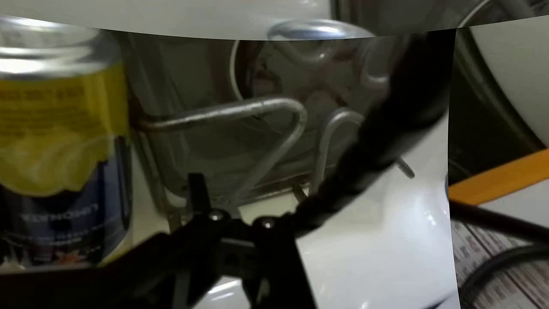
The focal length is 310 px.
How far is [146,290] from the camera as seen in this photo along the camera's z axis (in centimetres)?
7.7

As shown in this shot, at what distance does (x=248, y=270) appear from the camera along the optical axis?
0.10 meters

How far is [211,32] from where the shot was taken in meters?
0.15

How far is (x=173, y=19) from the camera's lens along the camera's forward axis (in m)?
0.14

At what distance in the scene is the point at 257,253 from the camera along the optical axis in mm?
90
